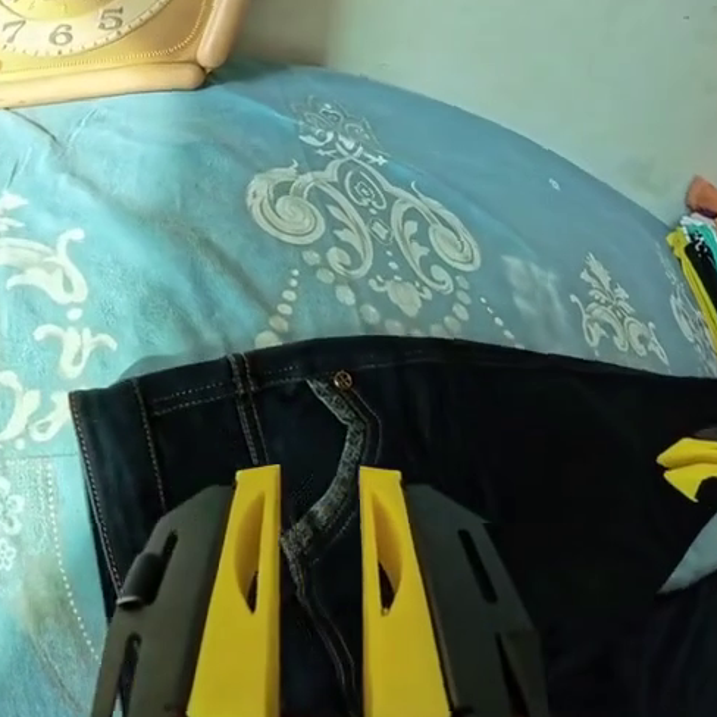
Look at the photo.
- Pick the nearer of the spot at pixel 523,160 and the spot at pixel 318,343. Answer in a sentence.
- Out of the spot at pixel 523,160 and the spot at pixel 318,343, closest to the camera is the spot at pixel 318,343.
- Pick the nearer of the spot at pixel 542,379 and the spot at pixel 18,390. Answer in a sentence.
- Out of the spot at pixel 542,379 and the spot at pixel 18,390, closest to the camera is the spot at pixel 18,390.
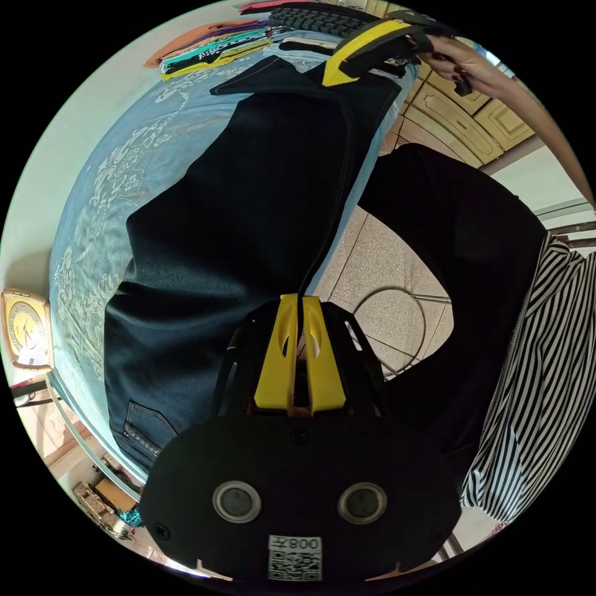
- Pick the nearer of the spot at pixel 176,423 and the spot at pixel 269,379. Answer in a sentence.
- Out of the spot at pixel 176,423 and the spot at pixel 269,379, closest to the camera is the spot at pixel 269,379.
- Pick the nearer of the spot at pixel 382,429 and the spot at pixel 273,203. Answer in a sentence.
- Out of the spot at pixel 382,429 and the spot at pixel 273,203, closest to the camera is the spot at pixel 382,429.
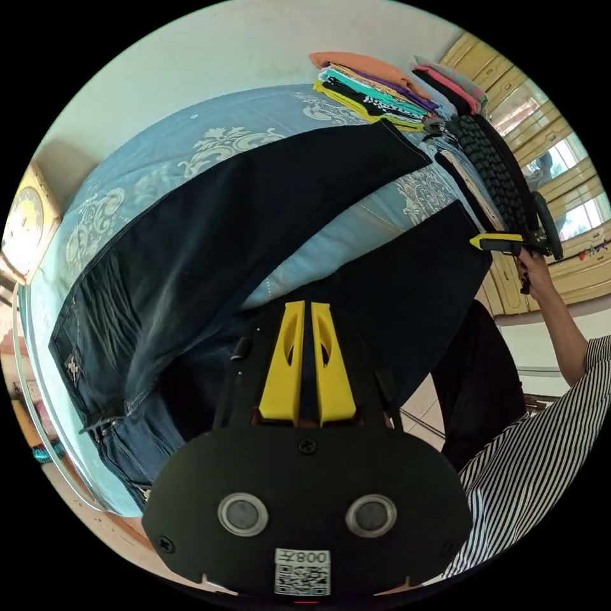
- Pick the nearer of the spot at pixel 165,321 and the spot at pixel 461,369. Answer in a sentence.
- Out of the spot at pixel 165,321 and the spot at pixel 461,369, closest to the camera is the spot at pixel 165,321.
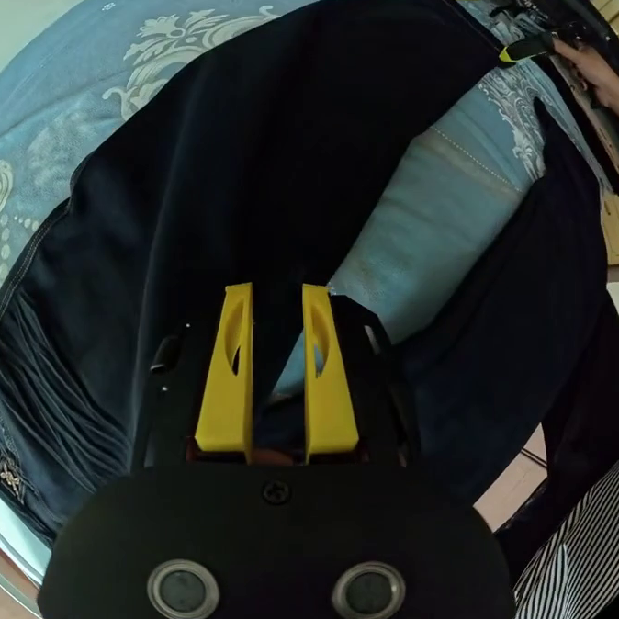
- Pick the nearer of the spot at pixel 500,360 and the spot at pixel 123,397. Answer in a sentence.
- Out of the spot at pixel 500,360 and the spot at pixel 123,397, closest to the camera is the spot at pixel 123,397.
